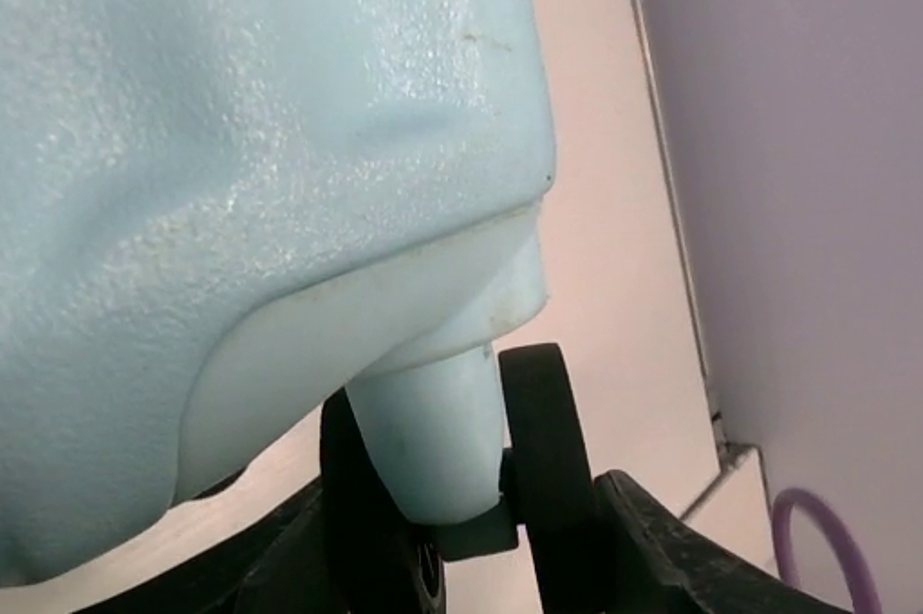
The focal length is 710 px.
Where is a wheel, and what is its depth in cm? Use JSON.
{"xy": [551, 484], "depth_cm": 12.4}
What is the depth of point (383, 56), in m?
0.082
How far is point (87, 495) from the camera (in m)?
0.075
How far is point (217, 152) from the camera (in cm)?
7.3
